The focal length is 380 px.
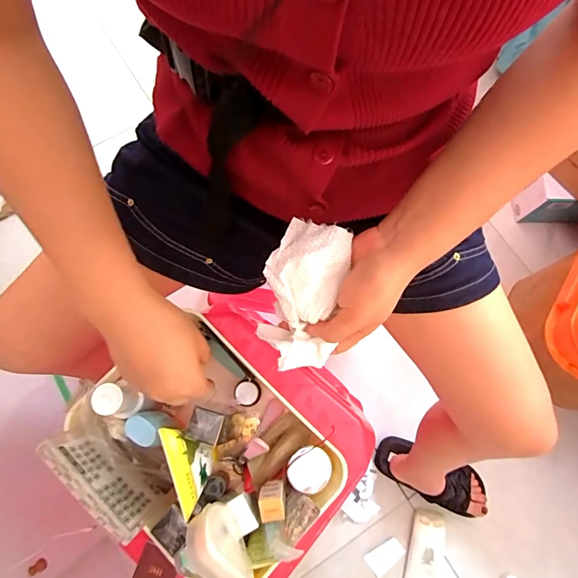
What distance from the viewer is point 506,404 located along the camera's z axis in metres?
0.442

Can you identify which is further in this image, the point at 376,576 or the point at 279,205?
the point at 376,576

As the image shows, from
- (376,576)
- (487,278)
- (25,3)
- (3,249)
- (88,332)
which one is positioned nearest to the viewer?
(25,3)

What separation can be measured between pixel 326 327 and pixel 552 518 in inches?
35.38

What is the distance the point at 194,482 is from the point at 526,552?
2.870ft

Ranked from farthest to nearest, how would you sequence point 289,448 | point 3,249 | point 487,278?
1. point 3,249
2. point 487,278
3. point 289,448

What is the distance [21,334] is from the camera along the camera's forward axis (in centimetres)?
45.9

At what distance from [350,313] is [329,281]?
0.117ft

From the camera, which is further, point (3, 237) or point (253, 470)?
point (3, 237)

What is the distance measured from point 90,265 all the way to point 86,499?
0.197 metres

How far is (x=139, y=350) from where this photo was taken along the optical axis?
28.4cm

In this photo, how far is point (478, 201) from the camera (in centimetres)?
26.7

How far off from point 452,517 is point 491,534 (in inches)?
3.42

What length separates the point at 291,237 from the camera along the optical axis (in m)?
0.320

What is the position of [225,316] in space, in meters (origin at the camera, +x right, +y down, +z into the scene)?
(-0.082, 0.036, 0.490)

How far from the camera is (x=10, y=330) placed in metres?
0.453

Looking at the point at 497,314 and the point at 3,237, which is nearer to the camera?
the point at 497,314

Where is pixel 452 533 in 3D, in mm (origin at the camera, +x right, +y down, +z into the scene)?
(356, 533, 830)

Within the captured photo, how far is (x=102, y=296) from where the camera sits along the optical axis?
0.886ft

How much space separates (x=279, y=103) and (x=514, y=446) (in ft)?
1.539

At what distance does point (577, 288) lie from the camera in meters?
0.665

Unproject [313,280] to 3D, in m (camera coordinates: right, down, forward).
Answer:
(0.020, -0.007, 0.309)

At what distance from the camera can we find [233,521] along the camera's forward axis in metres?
0.348
